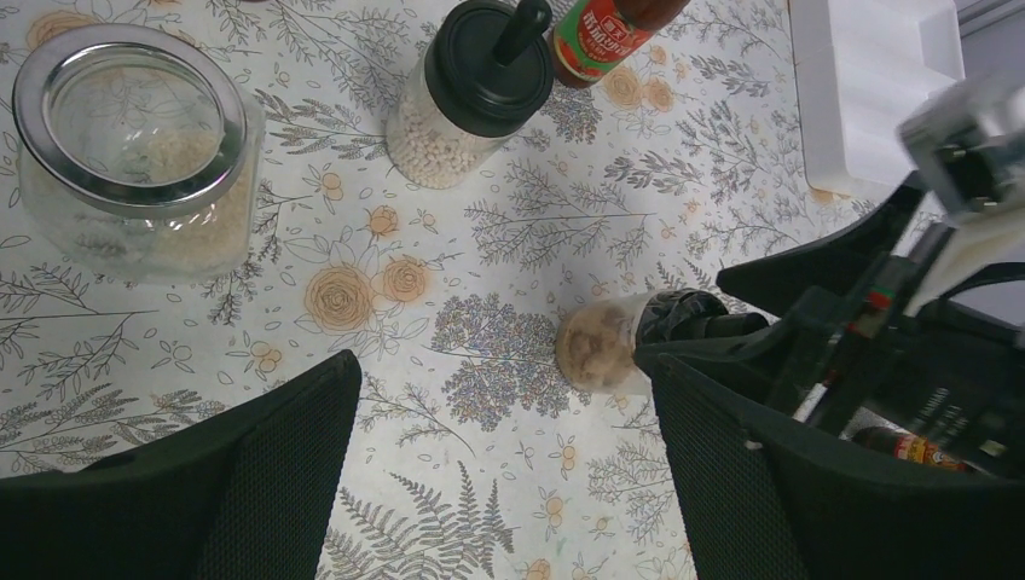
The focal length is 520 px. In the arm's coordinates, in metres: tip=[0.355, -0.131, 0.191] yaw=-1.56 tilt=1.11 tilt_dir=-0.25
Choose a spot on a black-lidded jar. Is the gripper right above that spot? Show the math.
Black-lidded jar: pixel (479, 85)
Where the gripper would land: (369, 373)
Gap right in the picture ≈ 0.021 m
Gap up in the picture ≈ 0.133 m
Picture right, in the arm's axes = (cos(yaw), sin(yaw)) = (cos(-1.56), sin(-1.56)) = (0.011, -1.000)
Picture up, in the arm's axes = (-sin(yaw), cos(yaw)) = (1.000, 0.011)
Move = gap right * picture right + gap up * picture up = 0.021 * (0.011, -1.000) + 0.133 * (1.000, 0.011) = (0.133, -0.020) m
New position = tip + move = (0.355, -0.131) + (0.133, -0.020) = (0.488, -0.151) m
Length of the move = sqrt(0.133^2 + (-0.020)^2) = 0.134 m
Lined up (within 0.02 m)? 0.134 >= 0.02, so no
